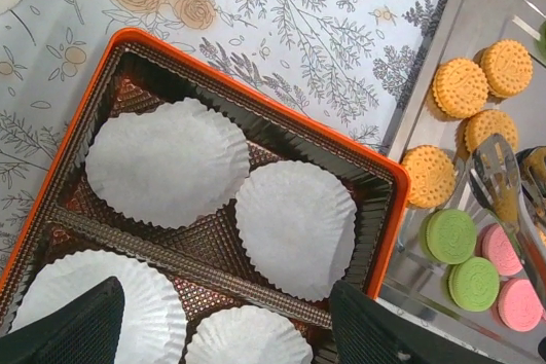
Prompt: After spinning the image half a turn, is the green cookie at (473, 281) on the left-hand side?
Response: yes

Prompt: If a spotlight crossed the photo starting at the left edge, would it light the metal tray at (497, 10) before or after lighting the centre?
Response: after

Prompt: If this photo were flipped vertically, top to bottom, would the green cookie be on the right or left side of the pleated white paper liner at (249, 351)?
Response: right

